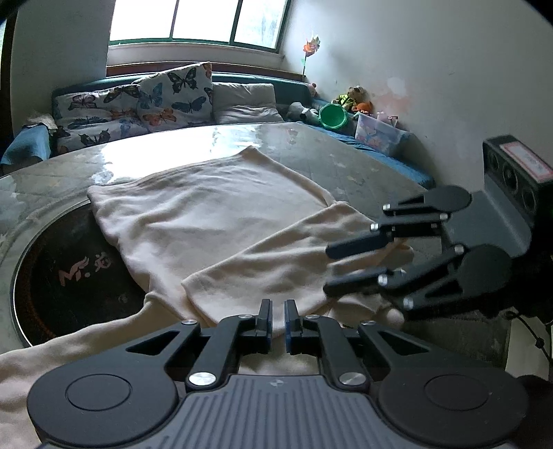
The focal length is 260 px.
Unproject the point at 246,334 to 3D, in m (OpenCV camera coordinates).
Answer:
(-0.013, 0.038, 0.103)

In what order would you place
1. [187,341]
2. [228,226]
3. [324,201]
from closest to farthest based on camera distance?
[187,341], [228,226], [324,201]

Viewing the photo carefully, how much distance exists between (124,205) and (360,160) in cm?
50.8

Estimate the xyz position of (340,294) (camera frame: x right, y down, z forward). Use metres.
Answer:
(0.049, 0.041, 0.196)

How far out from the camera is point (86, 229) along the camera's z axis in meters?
0.23

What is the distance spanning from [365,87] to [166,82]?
5.578ft

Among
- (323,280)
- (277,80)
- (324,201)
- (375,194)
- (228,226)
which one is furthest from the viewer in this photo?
(277,80)

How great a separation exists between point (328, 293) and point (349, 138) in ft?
6.66

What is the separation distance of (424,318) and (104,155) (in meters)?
0.51

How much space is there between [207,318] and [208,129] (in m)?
0.50

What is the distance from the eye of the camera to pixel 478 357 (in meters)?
0.19

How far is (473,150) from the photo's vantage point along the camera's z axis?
1408 mm

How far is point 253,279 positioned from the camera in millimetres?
213

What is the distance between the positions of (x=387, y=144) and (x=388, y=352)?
205.6cm

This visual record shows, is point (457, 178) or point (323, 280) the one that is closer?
point (323, 280)

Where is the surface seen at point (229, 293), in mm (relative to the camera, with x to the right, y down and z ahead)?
(-38, 40, 198)

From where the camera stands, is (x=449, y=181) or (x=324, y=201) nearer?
(x=324, y=201)

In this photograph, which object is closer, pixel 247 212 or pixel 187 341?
pixel 187 341

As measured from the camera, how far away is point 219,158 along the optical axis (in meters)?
0.39

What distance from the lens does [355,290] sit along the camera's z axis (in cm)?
19.1

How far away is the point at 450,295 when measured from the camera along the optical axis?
13.7 centimetres

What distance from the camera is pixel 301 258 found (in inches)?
9.25

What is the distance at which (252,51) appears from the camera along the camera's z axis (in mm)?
2276
